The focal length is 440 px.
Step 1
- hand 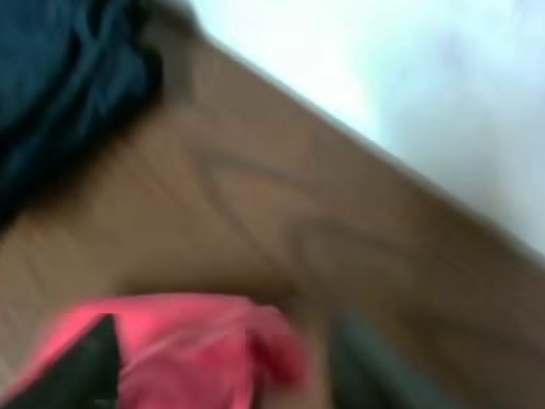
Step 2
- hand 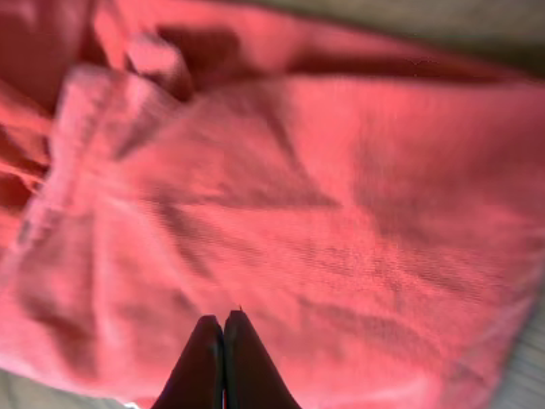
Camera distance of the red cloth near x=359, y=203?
0.179 m

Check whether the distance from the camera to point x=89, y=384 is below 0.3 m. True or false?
True

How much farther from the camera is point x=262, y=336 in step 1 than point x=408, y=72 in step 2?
0.104 m

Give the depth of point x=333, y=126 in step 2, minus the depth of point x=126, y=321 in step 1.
-0.078 m

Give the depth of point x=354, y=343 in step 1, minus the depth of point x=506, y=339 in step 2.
-0.087 m

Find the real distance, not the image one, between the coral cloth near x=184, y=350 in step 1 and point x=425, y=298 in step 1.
0.182 m

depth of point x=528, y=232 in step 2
0.161 m

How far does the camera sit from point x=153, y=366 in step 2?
0.209 m

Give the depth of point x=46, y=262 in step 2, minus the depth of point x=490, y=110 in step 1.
-0.070 m

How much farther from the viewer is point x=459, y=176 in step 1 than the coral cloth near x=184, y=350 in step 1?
0.099 m

